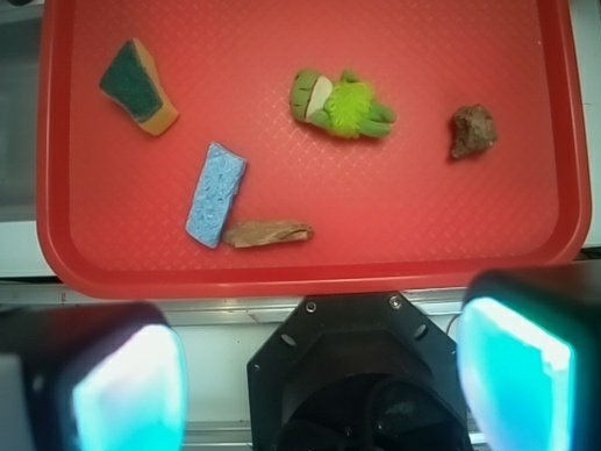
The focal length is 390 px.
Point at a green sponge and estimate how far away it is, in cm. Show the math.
Location: (137, 85)
Edge pixels: (114, 59), (175, 119)
Span in the image = sqrt((175 - 114)**2 + (119 - 59)**2) = 86 px
True span ~ 5.7 cm
Distance = focal length * true span / span in the image = 390 * 5.7 / 86 = 25.8 cm
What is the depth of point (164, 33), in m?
0.286
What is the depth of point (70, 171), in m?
0.278
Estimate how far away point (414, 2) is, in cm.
29.1
